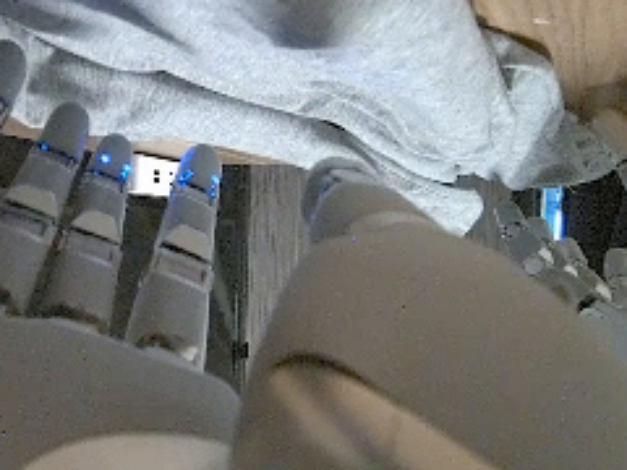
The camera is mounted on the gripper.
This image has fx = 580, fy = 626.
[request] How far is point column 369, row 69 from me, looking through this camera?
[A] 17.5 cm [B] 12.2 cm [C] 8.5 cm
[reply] [A]
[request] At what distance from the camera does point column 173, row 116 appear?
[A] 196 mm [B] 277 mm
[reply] [B]
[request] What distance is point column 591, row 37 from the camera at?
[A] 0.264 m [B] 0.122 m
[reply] [A]
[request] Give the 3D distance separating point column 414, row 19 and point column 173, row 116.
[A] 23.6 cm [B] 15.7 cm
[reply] [B]
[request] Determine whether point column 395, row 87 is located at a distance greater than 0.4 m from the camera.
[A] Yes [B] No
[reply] [B]
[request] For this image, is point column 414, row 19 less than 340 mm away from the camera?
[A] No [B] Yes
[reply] [B]
